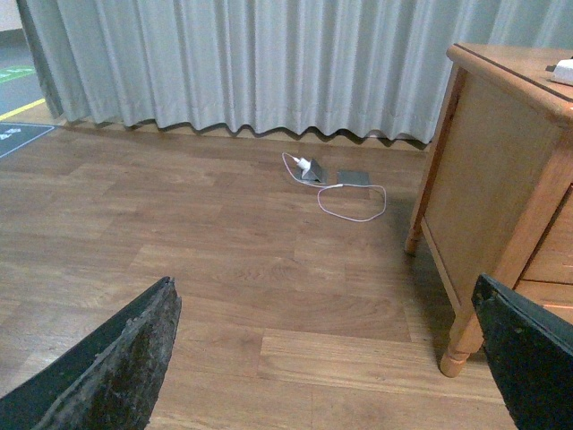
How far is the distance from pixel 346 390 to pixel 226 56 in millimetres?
1410

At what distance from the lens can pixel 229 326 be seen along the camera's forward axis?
2.572 ft

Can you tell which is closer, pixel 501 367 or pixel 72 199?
pixel 501 367

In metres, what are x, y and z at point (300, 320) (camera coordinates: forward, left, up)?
(0.805, -0.032, -0.225)

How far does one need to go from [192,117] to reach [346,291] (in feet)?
3.988

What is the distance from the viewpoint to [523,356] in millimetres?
80

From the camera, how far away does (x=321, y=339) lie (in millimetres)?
759

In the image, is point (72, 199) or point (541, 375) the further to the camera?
point (72, 199)

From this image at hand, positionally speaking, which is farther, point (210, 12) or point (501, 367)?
point (210, 12)

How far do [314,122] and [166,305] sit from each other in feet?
5.603

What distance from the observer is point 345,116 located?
169.3cm

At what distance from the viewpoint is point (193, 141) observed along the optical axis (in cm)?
171.8

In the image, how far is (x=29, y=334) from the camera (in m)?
0.750

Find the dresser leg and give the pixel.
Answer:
[462,345]

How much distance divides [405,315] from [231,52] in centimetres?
128.6

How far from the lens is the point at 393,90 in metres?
1.612

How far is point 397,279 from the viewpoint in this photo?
3.045 ft

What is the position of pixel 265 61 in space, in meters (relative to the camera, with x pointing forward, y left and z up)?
(1.542, 0.090, 0.688)
